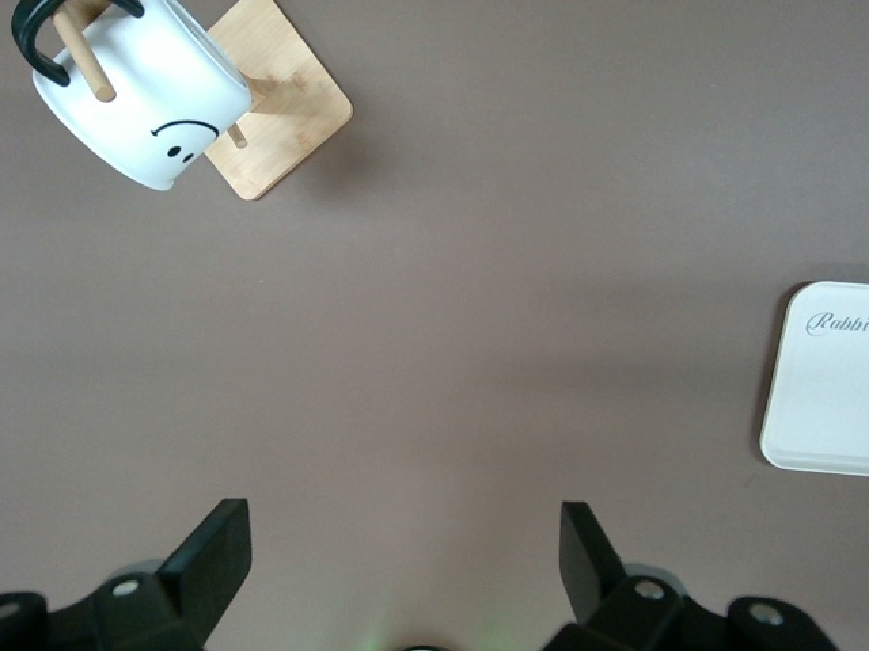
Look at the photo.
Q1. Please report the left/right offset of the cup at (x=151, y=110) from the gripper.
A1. left 15.8 centimetres

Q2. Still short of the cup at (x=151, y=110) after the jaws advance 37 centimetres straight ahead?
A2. no

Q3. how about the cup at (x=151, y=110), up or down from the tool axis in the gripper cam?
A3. up

